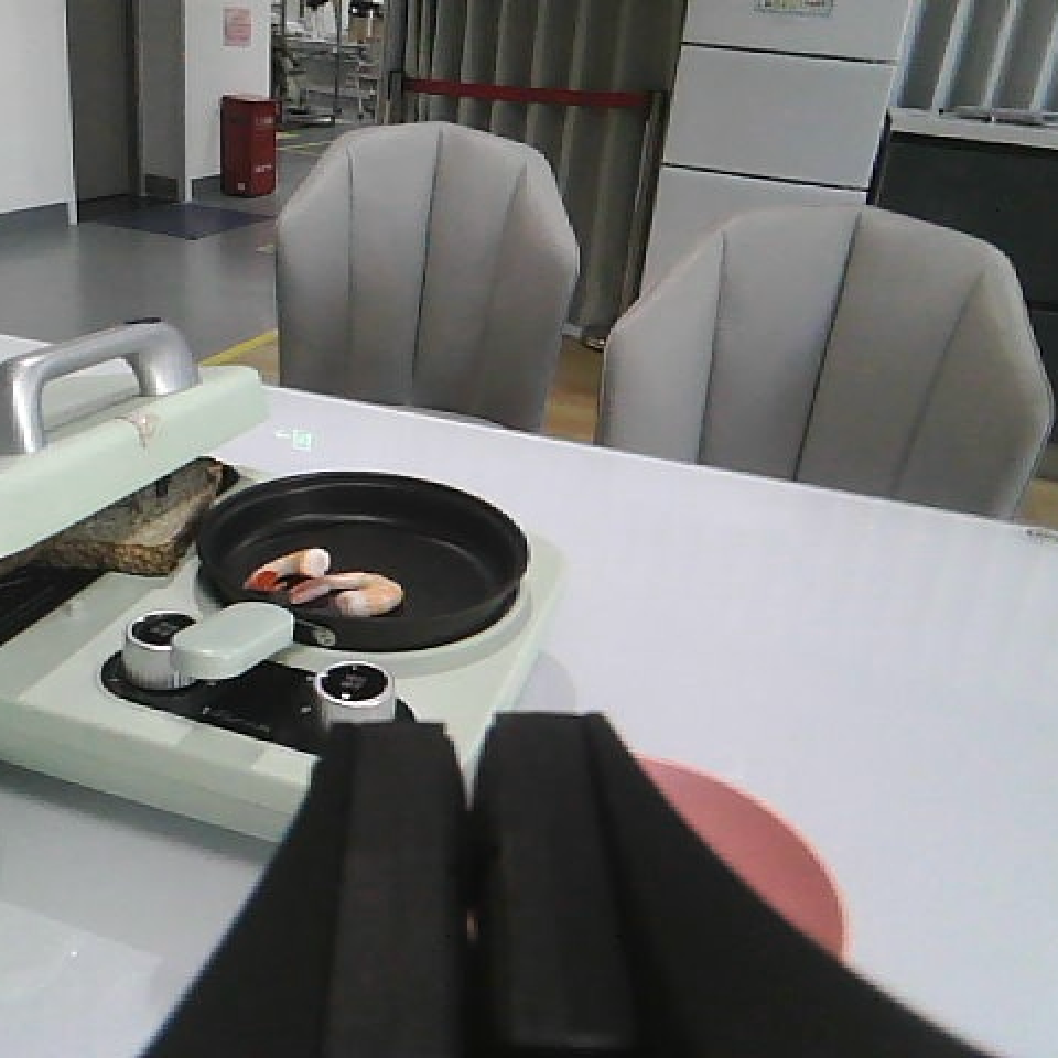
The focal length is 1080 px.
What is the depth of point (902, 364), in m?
1.237
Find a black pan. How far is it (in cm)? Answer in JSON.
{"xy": [452, 549], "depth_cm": 58.8}
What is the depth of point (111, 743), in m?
0.418
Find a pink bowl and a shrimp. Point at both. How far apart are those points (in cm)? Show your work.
Pink bowl: pixel (737, 825), depth ≈ 41.6 cm
Shrimp: pixel (364, 594), depth ≈ 51.4 cm
Offset across the image ≈ 17.0 cm
Depth offset = 51.4 - 41.6 = 9.8 cm
Total distance = sqrt(offset across the image^2 + depth offset^2) = sqrt(17.0^2 + 9.8^2) = 19.6 cm
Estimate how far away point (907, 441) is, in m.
1.235
